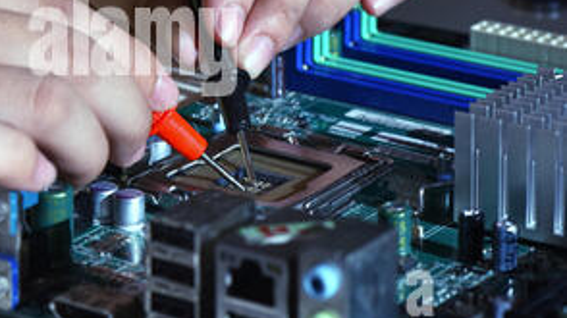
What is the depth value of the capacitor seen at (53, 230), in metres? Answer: About 0.529 metres.
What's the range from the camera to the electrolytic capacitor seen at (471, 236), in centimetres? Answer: Somewhere near 53.2 centimetres.
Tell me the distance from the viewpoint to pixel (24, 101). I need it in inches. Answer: Somewhere near 20.2 inches.
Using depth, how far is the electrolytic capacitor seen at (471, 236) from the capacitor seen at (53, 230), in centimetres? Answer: Estimated: 11.6 centimetres.
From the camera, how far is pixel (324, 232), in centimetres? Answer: Estimated at 47.6 centimetres.
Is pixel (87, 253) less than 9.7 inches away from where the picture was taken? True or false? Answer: false
